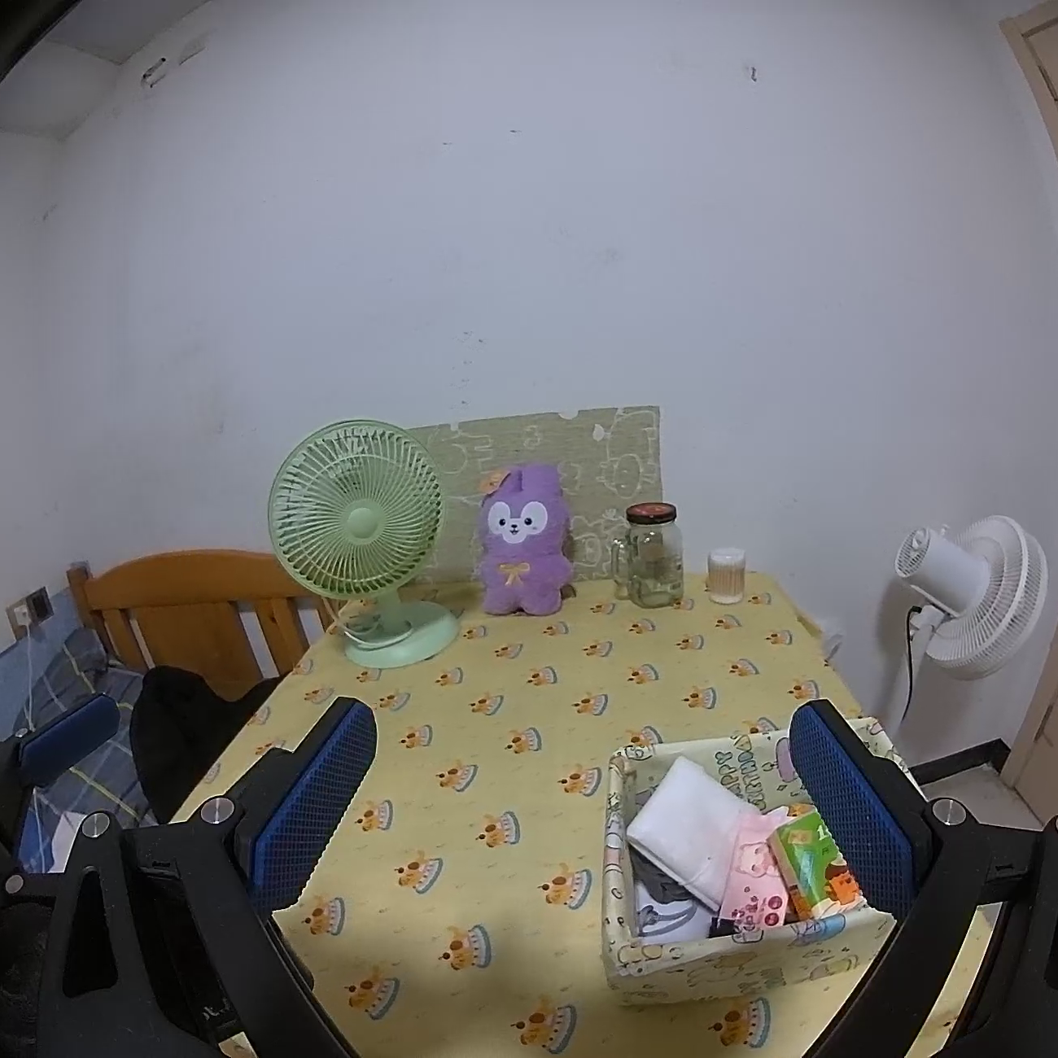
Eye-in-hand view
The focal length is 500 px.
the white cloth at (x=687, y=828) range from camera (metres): 0.267
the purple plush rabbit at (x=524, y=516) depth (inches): 28.4
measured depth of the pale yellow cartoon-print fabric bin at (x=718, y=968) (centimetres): 17.9
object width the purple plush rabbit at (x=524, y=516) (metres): 0.120
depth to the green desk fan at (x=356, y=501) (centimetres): 51.1
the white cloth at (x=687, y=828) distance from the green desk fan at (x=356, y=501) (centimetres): 45.5
